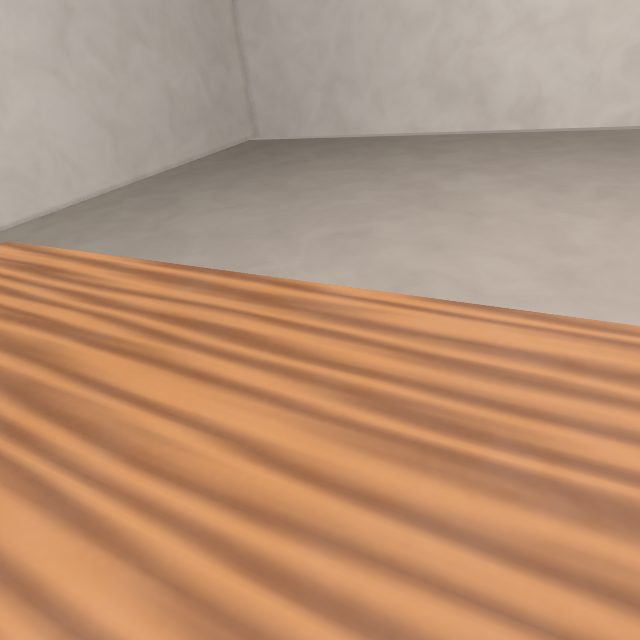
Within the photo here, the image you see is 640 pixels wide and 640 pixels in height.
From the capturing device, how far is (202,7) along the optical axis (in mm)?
4732

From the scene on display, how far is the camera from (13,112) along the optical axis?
10.694ft

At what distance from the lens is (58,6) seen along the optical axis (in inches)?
134.82

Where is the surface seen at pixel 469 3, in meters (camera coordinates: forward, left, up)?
(4.144, -1.445, 3.060)

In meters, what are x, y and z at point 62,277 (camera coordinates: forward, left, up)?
(0.394, 0.237, 0.039)

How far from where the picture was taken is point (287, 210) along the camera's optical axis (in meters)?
2.990

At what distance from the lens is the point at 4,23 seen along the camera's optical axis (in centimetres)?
312.0

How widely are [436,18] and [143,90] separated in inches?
118.89

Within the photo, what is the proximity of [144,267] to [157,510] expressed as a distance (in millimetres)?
270

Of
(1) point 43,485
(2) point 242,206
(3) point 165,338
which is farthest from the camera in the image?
(2) point 242,206

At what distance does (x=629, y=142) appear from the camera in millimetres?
3575

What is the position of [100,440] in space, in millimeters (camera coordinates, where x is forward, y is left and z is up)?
(211, 108, -59)

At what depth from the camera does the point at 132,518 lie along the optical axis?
0.565 feet

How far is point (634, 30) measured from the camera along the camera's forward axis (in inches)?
147.18

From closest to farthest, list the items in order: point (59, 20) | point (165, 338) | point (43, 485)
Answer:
1. point (43, 485)
2. point (165, 338)
3. point (59, 20)

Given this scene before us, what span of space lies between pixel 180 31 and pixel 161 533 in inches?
218.14

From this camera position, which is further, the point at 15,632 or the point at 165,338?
the point at 165,338

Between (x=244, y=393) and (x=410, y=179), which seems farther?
(x=410, y=179)

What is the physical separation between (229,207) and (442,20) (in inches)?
121.80

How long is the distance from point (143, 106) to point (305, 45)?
206.3cm

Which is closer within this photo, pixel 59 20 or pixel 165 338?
pixel 165 338

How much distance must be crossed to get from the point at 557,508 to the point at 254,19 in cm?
622.2

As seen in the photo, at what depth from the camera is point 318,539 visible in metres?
0.157
